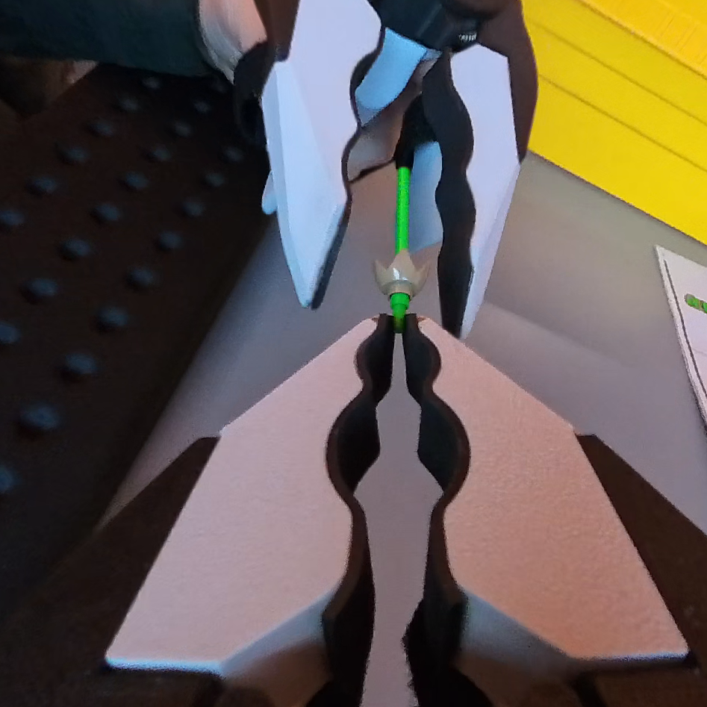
pixel (x=664, y=511)-to-rod at pixel (x=403, y=216) depth gap:
88 mm
depth at the yellow bin at pixel (x=661, y=92):
367 mm
measured depth of pixel (x=482, y=201):
180 mm
pixel (x=561, y=31)/pixel (x=119, y=96) farther from lens:
Pixel (x=561, y=31)
pixel (x=281, y=111) camera distance:
164 mm
pixel (x=514, y=299) farther than pixel (x=276, y=360) by:
78 mm
